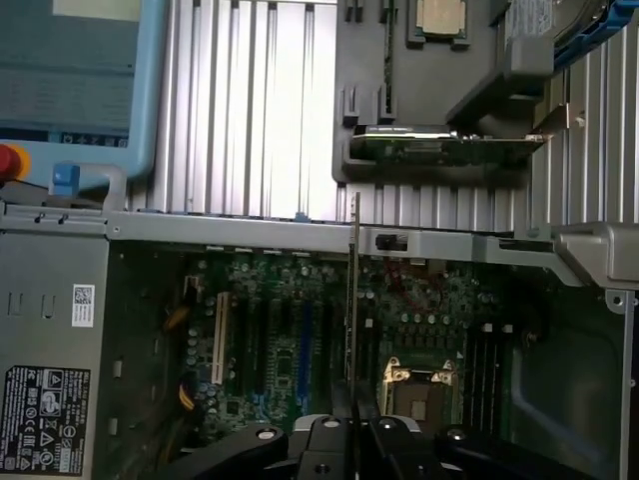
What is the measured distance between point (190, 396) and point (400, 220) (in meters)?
0.265

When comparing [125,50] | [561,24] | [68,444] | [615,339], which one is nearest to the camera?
[68,444]

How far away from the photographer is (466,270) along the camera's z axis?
0.393 metres

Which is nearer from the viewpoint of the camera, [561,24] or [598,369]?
[598,369]

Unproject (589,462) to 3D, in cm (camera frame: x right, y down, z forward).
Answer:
(19.4, 15.6, 27.8)

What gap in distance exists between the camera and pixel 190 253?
385 millimetres

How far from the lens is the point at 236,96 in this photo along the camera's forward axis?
41.2cm

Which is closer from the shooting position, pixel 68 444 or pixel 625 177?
pixel 68 444

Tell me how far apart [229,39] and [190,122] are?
98 millimetres

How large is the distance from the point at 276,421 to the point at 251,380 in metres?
0.047

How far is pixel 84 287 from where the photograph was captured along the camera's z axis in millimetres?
238

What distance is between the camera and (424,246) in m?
0.240

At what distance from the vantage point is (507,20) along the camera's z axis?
0.383m

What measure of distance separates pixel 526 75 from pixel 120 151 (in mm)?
347

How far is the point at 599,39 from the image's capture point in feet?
0.919

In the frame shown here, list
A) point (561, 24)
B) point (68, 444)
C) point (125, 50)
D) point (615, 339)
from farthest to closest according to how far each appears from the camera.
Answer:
1. point (125, 50)
2. point (561, 24)
3. point (615, 339)
4. point (68, 444)

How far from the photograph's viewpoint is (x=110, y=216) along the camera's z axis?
0.773ft

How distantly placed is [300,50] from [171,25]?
0.454 ft

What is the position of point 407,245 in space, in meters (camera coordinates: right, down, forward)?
(0.054, 0.001, 0.241)

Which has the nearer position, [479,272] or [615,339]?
[615,339]

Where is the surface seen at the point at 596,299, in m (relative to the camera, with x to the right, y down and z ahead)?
(0.195, 0.039, 0.273)

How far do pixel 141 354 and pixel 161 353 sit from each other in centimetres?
4.4

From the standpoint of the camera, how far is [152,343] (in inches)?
12.53
